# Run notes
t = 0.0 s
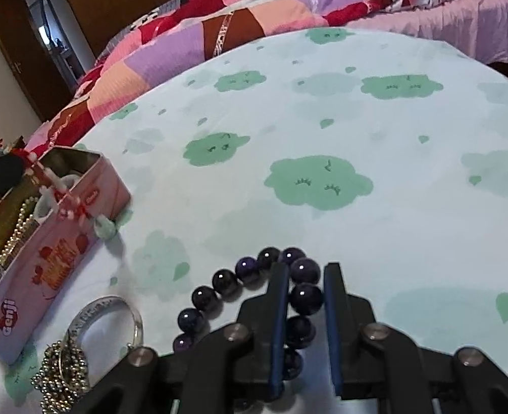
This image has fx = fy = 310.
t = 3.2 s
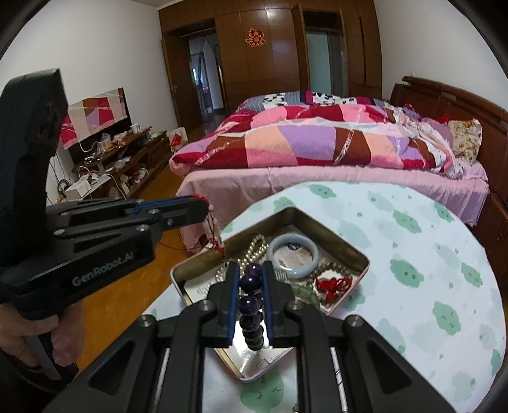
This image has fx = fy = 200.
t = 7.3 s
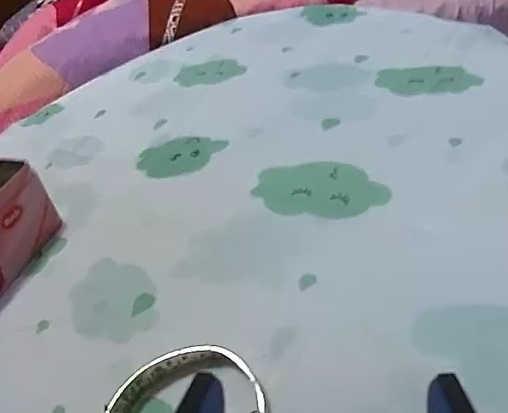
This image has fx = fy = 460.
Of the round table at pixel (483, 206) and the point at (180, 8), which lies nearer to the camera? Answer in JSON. {"estimate": "round table at pixel (483, 206)"}
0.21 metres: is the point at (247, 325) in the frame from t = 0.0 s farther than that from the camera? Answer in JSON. {"estimate": false}
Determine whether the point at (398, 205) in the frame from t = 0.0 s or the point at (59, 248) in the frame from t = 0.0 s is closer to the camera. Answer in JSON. {"estimate": "point at (398, 205) in the frame from t = 0.0 s"}
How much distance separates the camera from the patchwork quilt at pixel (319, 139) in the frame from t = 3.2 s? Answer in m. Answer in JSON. {"estimate_m": 0.787}
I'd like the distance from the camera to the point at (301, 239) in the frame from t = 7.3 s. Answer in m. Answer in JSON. {"estimate_m": 0.205}
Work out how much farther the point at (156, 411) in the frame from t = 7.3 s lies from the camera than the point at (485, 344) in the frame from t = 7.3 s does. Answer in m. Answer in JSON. {"estimate_m": 0.022}
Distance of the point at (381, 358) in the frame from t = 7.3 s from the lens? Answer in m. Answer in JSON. {"estimate_m": 0.146}
